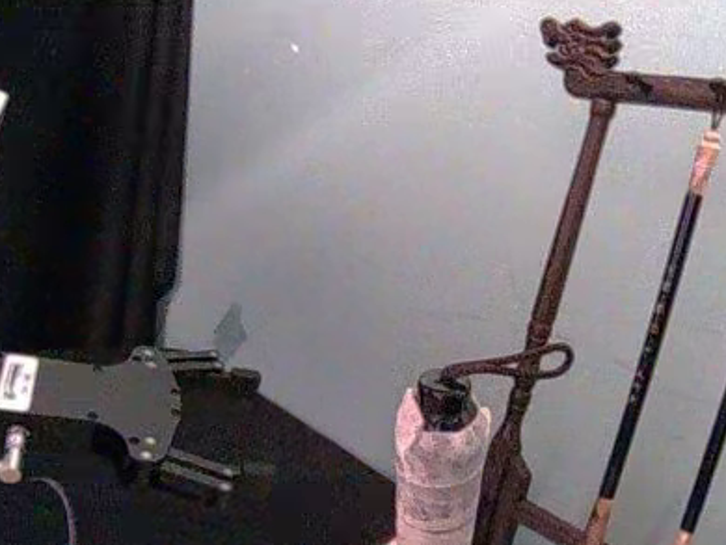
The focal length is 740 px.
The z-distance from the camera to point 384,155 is 687 mm.
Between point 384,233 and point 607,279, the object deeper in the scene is point 384,233.
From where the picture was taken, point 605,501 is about 356 mm away.
